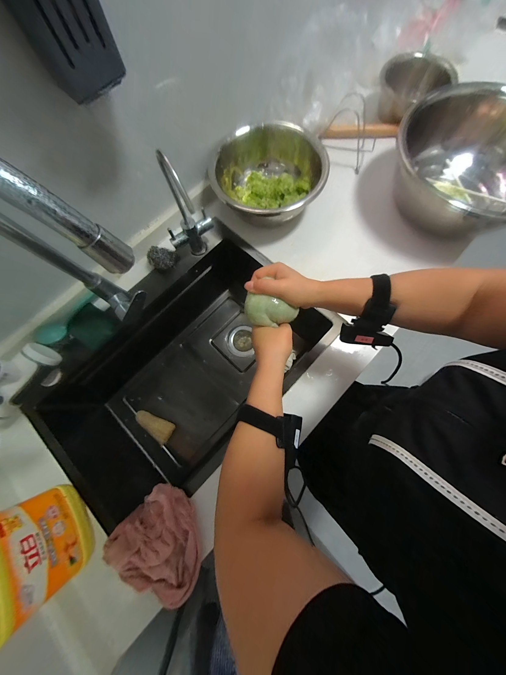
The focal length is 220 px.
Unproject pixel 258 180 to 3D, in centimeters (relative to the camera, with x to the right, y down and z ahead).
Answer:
(1.4, -40.8, 57.2)

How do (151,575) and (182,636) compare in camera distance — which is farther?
(182,636)

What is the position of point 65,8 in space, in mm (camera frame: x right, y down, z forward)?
(-199, -351, 235)

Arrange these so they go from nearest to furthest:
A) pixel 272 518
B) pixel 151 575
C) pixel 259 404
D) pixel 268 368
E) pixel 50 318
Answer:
pixel 272 518
pixel 259 404
pixel 268 368
pixel 151 575
pixel 50 318

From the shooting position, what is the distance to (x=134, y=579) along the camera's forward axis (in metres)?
0.350

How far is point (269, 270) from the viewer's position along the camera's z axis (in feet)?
1.088

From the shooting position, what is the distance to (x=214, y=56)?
0.495 metres

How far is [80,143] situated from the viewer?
0.439 m

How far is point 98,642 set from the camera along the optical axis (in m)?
0.360

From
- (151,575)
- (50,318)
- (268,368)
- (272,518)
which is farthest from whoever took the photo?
(50,318)

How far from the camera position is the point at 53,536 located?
13.43 inches

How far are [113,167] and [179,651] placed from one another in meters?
0.975

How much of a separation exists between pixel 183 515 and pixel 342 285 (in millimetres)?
471

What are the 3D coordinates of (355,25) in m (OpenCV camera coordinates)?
(0.217, -0.658, 0.466)

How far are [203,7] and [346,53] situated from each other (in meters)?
0.321

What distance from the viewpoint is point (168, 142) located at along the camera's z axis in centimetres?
49.6

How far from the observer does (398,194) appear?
1.647 ft

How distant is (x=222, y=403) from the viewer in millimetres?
680

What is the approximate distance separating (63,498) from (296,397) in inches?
18.32

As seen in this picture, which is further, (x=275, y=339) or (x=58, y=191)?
(x=58, y=191)

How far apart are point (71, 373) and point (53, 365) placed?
0.125 feet

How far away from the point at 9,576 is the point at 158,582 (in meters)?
0.202

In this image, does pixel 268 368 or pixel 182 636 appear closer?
pixel 268 368
